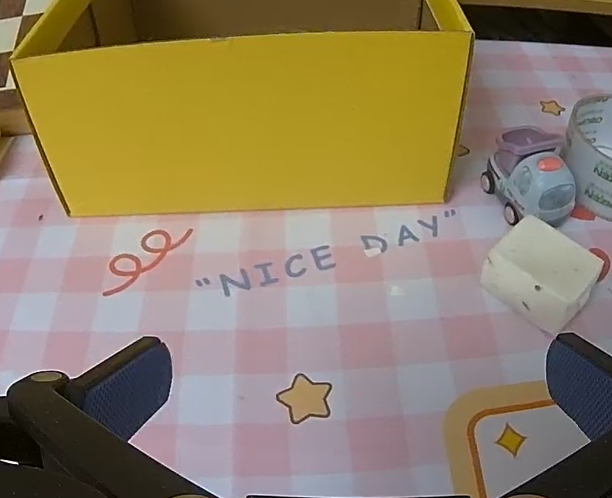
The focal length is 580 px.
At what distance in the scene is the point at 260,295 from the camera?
30.8cm

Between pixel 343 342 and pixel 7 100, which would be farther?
pixel 7 100

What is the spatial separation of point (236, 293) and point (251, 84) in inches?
4.32

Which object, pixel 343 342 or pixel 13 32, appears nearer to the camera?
pixel 343 342

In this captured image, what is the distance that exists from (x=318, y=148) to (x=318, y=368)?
11.7cm

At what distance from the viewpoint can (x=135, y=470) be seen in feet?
0.236

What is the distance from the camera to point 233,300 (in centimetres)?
30.5

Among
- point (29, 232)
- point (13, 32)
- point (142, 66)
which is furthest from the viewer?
point (13, 32)

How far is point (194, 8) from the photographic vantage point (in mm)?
453

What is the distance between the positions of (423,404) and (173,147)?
0.612ft

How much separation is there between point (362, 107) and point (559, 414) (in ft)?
0.599

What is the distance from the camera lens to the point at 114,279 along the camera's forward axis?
0.316m

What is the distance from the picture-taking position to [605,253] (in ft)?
1.031

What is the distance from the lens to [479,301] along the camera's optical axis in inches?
11.71

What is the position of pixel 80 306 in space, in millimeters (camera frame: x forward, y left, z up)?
(305, 126, -33)

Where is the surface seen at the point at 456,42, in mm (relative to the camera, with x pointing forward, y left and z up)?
(259, -72, 99)

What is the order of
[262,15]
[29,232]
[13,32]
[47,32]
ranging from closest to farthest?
[47,32] → [29,232] → [13,32] → [262,15]

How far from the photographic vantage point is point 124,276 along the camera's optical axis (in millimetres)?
318

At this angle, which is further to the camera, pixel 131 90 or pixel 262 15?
pixel 262 15

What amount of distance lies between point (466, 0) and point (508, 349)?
34.0cm

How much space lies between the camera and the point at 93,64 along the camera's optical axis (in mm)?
265

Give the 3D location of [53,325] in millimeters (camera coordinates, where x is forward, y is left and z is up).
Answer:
(296, 140, -44)
